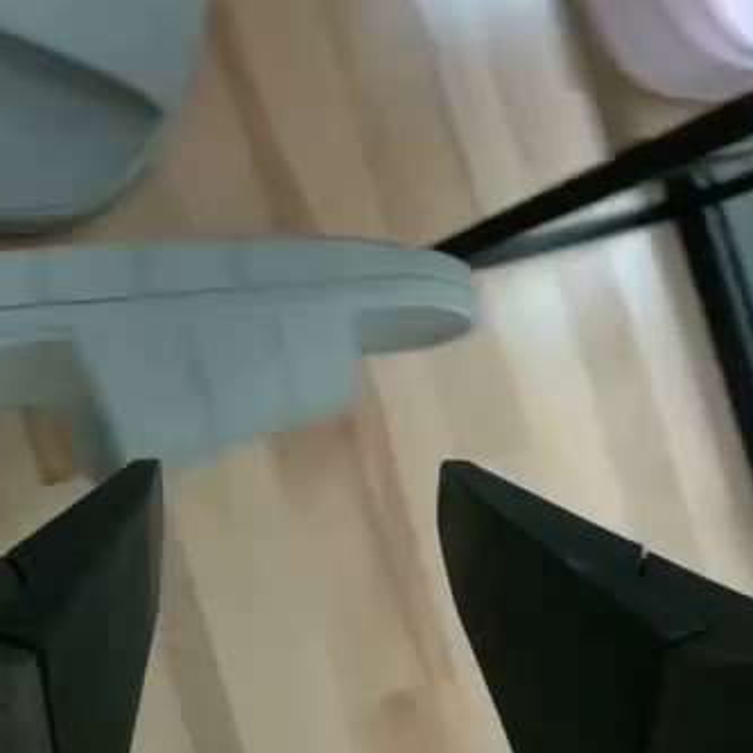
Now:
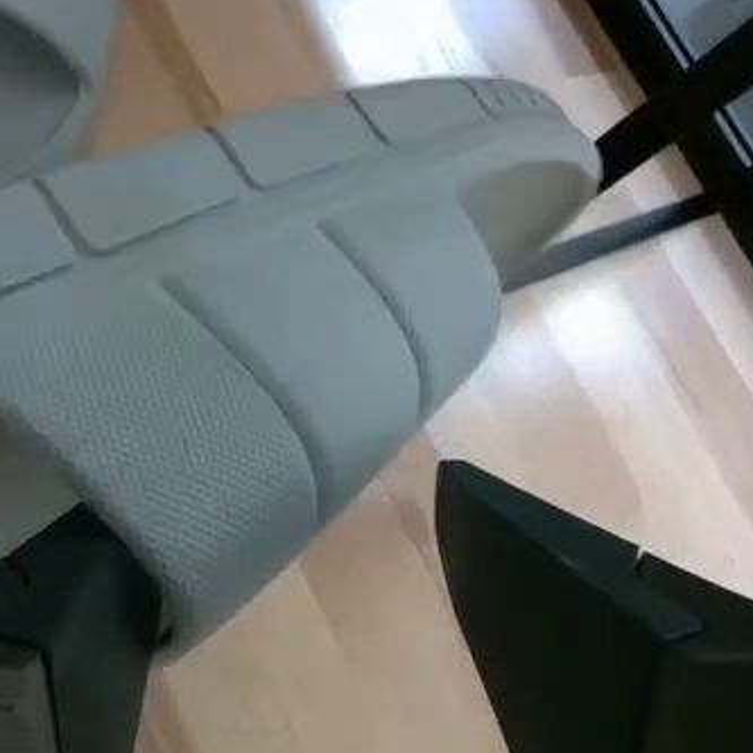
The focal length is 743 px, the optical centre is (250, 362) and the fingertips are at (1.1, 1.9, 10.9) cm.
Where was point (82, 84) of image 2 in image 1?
[160, 117]
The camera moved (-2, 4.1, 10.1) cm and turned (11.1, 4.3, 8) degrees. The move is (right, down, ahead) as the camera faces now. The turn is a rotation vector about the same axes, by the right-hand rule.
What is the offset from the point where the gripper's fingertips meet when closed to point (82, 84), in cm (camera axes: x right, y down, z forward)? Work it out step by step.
Match in image 1: (160, 117)
Lens distortion: small
Without the rotation = (160, 117) rotated by (-11.1, -4.3, -8) degrees = (85, 284)
Disparity in y = 284 − 84 = 200 px
Pixels from centre = 284 − 362 = -78 px
Depth = (focal length × move down − pixels from centre × move ahead) / disparity = (743 × 4.1 − (-78) × 10.1) / 200 = (3046.3 − (-787.8)) / 200 = 3834.1 / 200 = 19.2 cm
Right of the camera = (x − centre x) × depth / focal length = (82 − 250) × 19.2 / 743 = -4.3 cm
Down from the camera = (y − centre y) × depth / focal length = (84 − 362) × 19.2 / 743 = -7.2 cm
Offset = (right, down, depth) − fingertips = (-4.3, -7.2, 19.2) − (1.1, 1.9, 10.9) = (-5.4, -9.1, 8.3) cm
Between the fingers? no
